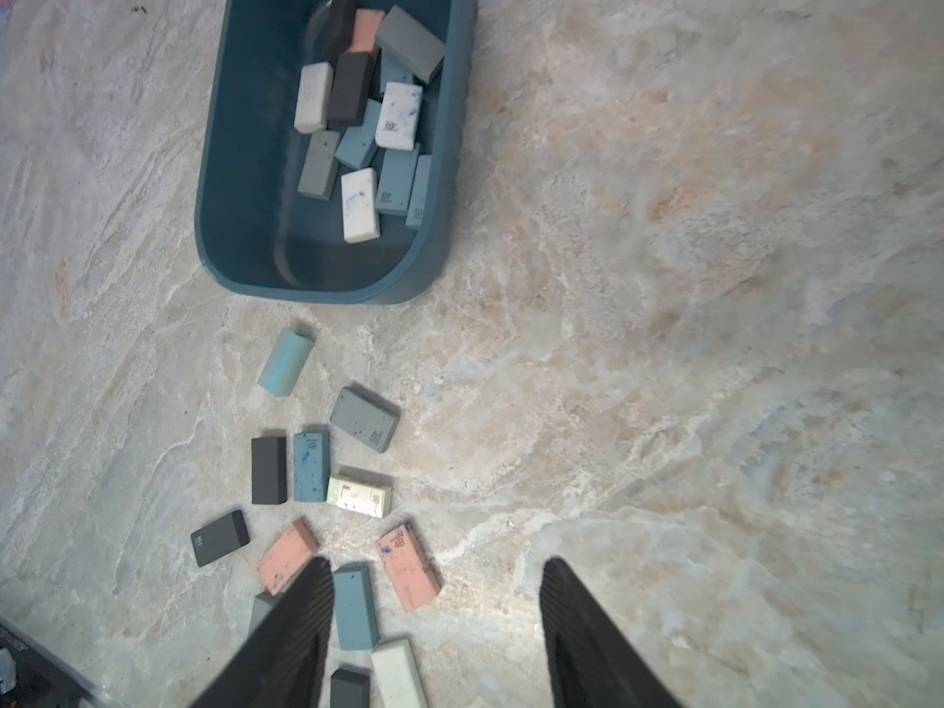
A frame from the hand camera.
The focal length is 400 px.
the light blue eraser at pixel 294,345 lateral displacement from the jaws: 0.11 metres to the left.
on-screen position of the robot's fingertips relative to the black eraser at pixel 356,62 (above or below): Below.
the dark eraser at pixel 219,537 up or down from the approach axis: Down.
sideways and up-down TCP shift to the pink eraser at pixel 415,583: 0.02 metres to the left, 0.14 metres down.
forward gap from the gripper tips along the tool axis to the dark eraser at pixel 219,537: 0.15 metres.
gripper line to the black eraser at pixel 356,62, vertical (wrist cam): 0.13 metres up.
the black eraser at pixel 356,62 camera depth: 0.28 metres.
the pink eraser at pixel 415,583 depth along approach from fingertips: 0.10 metres.
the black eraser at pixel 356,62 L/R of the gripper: Left.
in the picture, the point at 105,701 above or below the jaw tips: Below.
